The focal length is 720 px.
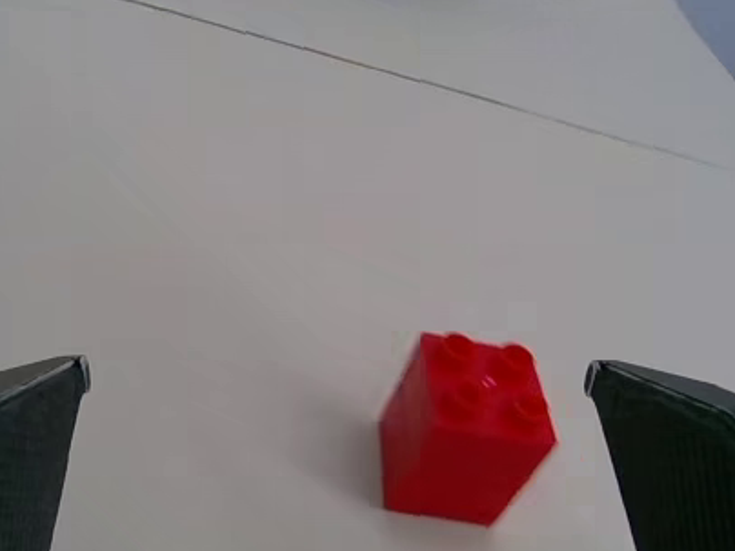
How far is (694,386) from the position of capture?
0.084 m

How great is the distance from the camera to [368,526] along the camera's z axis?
0.584 ft

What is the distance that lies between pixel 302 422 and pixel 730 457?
0.454 feet

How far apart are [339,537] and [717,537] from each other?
11.4 cm

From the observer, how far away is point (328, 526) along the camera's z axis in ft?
0.570

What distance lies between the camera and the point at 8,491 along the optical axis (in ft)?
0.225

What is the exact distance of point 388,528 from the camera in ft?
0.588

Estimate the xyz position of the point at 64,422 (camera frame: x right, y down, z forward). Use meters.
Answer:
(-0.038, 0.019, 0.087)

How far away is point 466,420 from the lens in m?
0.169

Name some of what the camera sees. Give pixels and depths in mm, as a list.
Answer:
- red brick [466,428]: 168 mm

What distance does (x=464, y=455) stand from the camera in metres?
0.172

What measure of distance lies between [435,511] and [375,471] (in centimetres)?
1.9

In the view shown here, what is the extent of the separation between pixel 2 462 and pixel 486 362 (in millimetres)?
135

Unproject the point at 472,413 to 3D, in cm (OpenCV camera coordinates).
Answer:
(2.4, 3.2, 16.8)

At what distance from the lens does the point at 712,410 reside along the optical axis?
0.250 feet
